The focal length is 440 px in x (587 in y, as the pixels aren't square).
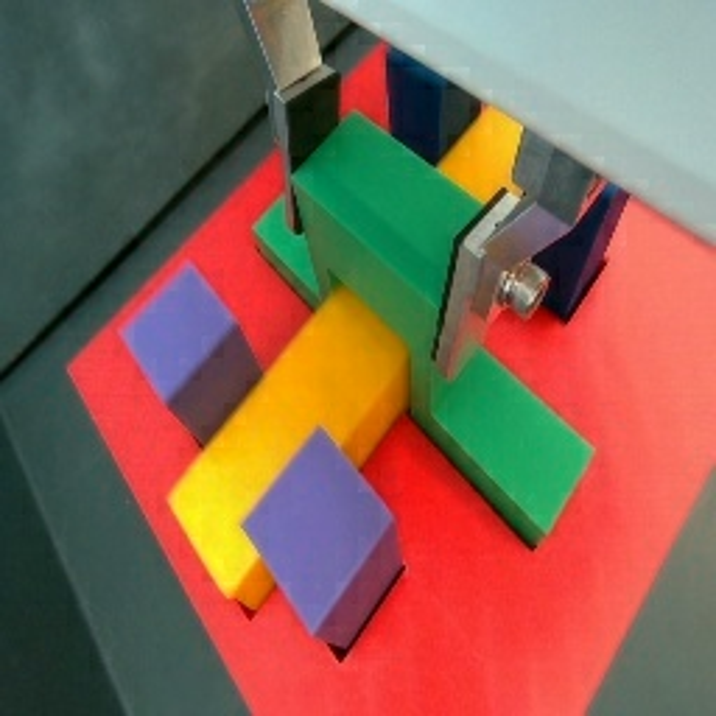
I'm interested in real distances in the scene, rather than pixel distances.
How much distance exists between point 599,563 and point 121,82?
1.129ft

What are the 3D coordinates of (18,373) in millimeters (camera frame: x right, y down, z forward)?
(-220, 6, 288)

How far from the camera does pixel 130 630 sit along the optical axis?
0.22 metres

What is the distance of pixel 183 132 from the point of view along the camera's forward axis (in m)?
0.32

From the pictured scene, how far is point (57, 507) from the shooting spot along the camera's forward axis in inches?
9.77

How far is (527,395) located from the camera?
0.573 feet

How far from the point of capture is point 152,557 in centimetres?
22.9

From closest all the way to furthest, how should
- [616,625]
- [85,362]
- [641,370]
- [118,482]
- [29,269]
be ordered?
[616,625]
[641,370]
[85,362]
[118,482]
[29,269]

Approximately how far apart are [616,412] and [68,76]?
1.135ft

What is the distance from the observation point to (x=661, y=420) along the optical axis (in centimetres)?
16.5

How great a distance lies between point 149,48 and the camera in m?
0.30

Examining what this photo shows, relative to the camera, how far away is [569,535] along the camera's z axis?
0.509ft

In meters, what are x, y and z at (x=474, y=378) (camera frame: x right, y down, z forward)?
(0.051, 0.006, 0.181)

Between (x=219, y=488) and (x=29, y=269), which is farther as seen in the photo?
(x=29, y=269)

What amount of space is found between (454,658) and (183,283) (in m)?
0.13

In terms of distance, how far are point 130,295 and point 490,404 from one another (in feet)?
0.81

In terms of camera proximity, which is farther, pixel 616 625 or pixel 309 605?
pixel 616 625

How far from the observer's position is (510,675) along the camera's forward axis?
0.467 feet

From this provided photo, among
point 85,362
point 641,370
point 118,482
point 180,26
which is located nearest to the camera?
point 641,370

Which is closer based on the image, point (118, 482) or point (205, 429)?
point (205, 429)

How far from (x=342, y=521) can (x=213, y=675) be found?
13.5cm

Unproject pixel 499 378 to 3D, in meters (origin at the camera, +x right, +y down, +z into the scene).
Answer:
(0.061, 0.005, 0.179)

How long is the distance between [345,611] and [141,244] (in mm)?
273
